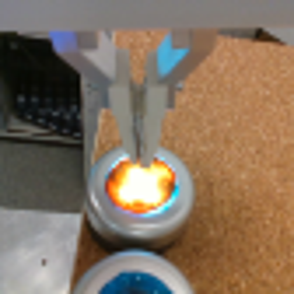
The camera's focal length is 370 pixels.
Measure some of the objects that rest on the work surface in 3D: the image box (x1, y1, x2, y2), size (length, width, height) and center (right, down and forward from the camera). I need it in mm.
- silver metal can: [84, 147, 196, 248], [65, 62, 40], [-5, 36, 235] mm

